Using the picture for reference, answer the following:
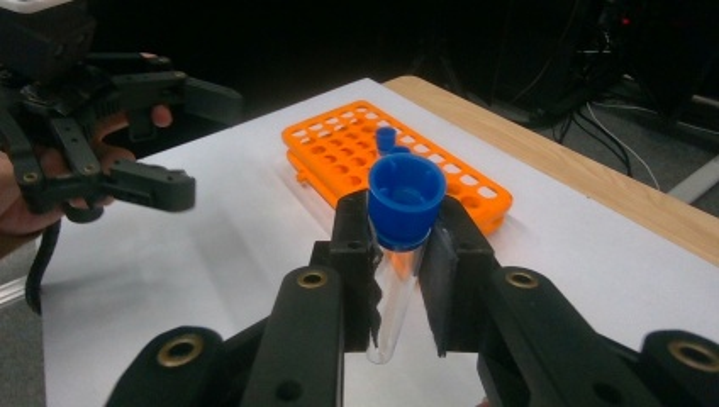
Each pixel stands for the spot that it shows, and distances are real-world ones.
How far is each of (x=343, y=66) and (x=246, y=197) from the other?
1.015m

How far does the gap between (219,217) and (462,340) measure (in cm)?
36.3

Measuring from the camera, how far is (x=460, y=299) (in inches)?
2.98

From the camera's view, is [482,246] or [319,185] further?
[319,185]

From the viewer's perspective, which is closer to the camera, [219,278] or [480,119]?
[219,278]

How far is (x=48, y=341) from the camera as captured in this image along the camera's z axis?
302 mm

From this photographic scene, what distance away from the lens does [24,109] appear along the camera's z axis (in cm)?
18.9

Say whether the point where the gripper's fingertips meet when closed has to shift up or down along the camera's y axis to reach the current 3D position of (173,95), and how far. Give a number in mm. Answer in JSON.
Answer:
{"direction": "up", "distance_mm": 81}

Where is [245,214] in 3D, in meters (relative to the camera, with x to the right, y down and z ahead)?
(-0.123, 0.013, 0.400)

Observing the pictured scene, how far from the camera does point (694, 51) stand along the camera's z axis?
1.285 metres

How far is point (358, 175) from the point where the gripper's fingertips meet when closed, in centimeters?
25.3

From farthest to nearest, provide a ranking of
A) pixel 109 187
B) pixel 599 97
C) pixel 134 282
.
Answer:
pixel 599 97 → pixel 134 282 → pixel 109 187

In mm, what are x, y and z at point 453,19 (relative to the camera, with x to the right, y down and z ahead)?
(393, -759, 1519)

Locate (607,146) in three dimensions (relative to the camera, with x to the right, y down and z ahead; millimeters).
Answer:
(1035, -233, 1519)

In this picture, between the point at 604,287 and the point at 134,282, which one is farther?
the point at 134,282

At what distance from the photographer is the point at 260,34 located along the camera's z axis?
40.35 inches

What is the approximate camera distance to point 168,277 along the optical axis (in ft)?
1.124

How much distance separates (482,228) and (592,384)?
0.300m

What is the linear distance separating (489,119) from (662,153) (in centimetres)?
137.1

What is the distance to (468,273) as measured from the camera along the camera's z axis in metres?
0.074

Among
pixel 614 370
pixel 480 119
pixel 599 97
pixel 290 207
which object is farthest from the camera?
pixel 599 97

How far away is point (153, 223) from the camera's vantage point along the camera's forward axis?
399mm

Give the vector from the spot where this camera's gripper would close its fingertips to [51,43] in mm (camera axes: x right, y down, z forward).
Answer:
(-169, -90, 78)

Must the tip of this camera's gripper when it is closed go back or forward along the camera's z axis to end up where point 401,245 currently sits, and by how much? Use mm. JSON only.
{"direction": "back", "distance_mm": 33}

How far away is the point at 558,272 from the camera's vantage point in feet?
1.060

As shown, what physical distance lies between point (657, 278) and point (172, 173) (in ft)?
1.250

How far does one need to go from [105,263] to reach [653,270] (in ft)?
1.665
